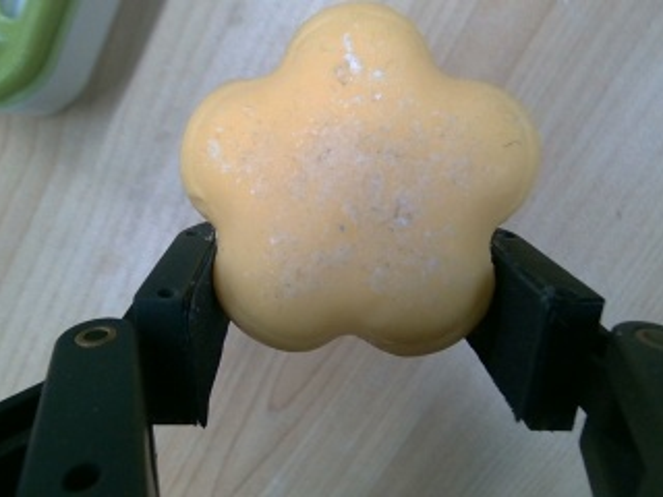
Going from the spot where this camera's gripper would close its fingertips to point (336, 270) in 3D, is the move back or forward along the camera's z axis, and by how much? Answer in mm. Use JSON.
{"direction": "back", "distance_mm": 41}

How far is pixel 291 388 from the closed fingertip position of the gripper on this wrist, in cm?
6.4

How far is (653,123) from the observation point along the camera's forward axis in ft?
0.475

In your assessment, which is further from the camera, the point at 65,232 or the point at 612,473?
the point at 65,232

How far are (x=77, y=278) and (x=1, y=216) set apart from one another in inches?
1.38

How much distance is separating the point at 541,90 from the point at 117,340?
5.50 inches

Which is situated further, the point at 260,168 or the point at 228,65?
the point at 228,65

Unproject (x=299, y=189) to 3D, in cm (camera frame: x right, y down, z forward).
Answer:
(-0.5, -0.9, 7.1)

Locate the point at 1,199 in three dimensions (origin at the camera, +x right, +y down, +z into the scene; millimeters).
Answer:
(-117, -17, 150)

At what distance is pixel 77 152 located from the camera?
0.482 ft

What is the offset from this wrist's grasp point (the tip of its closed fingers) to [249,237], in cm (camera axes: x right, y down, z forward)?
(-1.5, -0.9, -4.1)

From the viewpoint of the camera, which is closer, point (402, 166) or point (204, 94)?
point (402, 166)

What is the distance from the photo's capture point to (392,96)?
6.9 cm

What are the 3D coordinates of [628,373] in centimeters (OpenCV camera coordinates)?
(4.0, 1.7, 6.3)

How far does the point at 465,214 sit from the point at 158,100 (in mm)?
114

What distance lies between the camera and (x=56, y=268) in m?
0.154

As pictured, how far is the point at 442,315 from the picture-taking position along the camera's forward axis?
0.245 feet

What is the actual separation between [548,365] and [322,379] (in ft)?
0.323

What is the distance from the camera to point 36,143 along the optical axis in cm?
14.6

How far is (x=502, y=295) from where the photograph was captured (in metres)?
0.082

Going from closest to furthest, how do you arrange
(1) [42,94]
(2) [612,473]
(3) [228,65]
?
1. (2) [612,473]
2. (1) [42,94]
3. (3) [228,65]

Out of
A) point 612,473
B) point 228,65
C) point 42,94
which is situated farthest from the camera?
point 228,65

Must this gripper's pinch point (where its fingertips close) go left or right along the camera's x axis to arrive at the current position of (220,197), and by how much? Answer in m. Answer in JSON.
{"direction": "left", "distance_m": 0.020}

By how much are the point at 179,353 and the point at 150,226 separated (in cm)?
9.4

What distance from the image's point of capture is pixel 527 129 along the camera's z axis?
0.238 ft

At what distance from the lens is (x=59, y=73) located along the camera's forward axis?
120mm

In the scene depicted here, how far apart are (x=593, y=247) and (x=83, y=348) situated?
0.150 metres
